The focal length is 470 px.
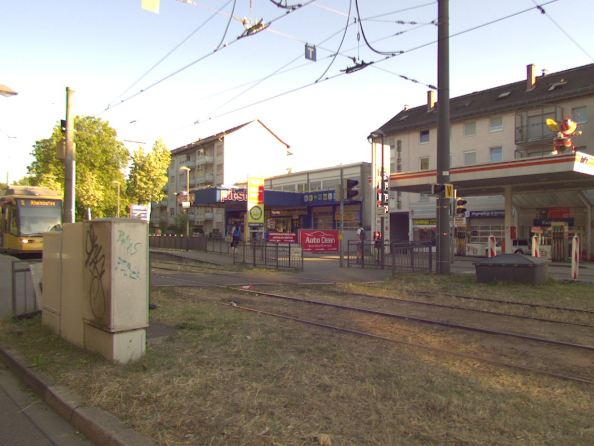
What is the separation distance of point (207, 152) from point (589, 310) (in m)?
70.3

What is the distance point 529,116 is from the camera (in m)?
36.5

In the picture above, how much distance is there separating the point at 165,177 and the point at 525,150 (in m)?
26.7

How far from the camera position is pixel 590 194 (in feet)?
108

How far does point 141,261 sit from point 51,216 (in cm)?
2088

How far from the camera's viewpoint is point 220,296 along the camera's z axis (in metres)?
10.4

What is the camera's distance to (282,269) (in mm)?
17151

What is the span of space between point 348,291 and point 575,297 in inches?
195

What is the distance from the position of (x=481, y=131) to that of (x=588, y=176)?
15.9m

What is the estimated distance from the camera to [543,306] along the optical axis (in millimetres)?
8780

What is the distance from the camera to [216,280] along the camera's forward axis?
13593 mm

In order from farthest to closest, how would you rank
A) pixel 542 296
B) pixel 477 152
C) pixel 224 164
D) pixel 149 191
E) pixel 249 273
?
pixel 224 164
pixel 477 152
pixel 149 191
pixel 249 273
pixel 542 296

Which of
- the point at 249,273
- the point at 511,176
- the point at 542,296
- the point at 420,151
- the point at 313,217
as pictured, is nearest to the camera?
the point at 542,296

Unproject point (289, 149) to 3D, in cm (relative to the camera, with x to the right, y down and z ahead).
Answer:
(-113, -1159, 7624)

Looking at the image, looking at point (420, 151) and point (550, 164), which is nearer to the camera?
point (550, 164)

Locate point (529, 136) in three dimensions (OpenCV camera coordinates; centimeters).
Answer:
(1865, -668, 3653)

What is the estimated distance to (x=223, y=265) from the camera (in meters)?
19.4

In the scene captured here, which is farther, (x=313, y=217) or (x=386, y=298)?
(x=313, y=217)

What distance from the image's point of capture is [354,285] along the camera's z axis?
1220 cm

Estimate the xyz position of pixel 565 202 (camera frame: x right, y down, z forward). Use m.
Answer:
(19.79, -1.50, 33.57)

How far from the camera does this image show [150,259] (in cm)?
499

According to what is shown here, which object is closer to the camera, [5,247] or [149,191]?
[5,247]

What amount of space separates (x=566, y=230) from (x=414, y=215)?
769 inches
